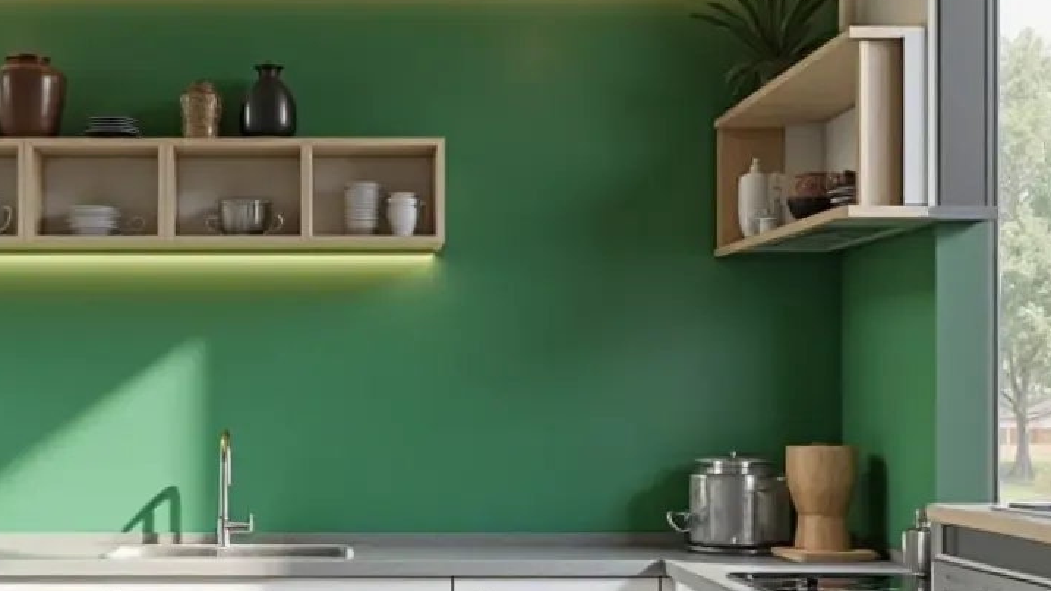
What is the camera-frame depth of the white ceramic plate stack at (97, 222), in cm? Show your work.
Opposite edges: (66, 220), (121, 220)
Real size across the view ~ 14.4 cm
Apparent size = 121 - 66 = 55 px
Focal length ~ 1550 px
Distance from the camera = focal length * real size / apparent size = 1550 * 14.4 / 55 = 405.8 cm
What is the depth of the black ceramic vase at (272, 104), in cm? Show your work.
Opposite edges: (269, 62), (269, 137)
Real size across the view ~ 19.4 cm
Apparent size = 137 - 62 = 75 px
Distance from the camera = focal length * real size / apparent size = 1550 * 19.4 / 75 = 400.9 cm
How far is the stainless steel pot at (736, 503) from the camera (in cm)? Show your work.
Opposite edges: (666, 515), (792, 515)
Real size across the view ~ 31.9 cm
Apparent size = 792 - 666 = 126 px
Distance from the camera = focal length * real size / apparent size = 1550 * 31.9 / 126 = 392.4 cm
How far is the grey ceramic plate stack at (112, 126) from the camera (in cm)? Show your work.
Opposite edges: (85, 126), (140, 126)
Real size across the view ~ 14.2 cm
Apparent size = 140 - 85 = 55 px
Distance from the camera = focal length * real size / apparent size = 1550 * 14.2 / 55 = 400.2 cm
